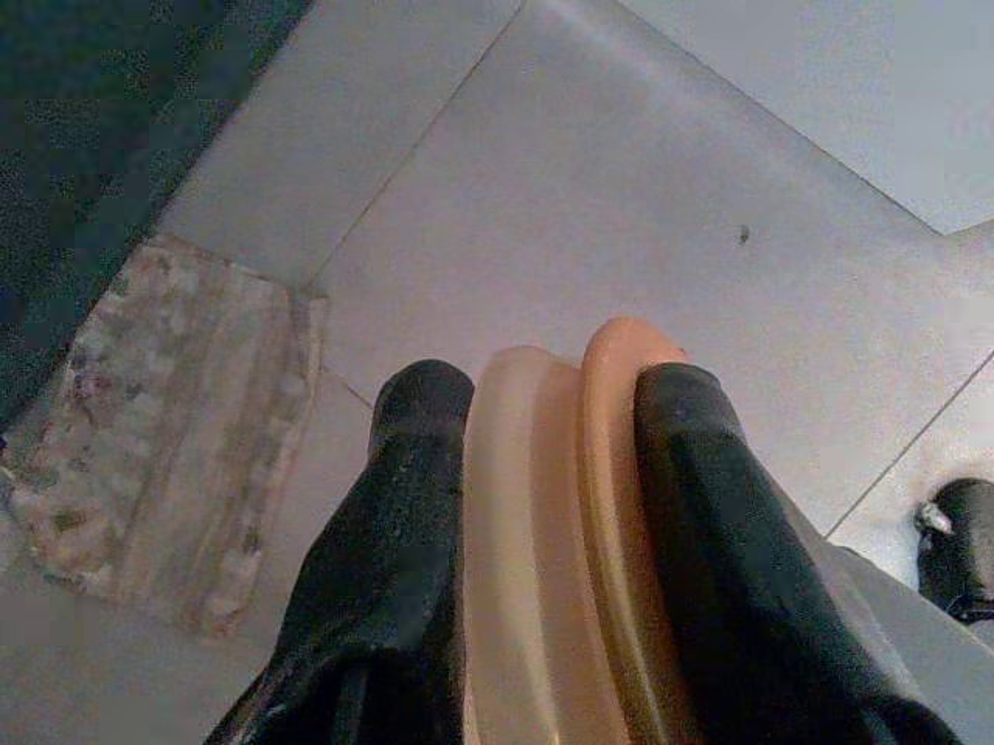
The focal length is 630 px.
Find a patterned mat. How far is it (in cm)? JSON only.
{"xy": [173, 419], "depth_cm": 70.3}
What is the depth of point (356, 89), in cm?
68.9
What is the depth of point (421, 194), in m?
0.69
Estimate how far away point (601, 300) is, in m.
0.66
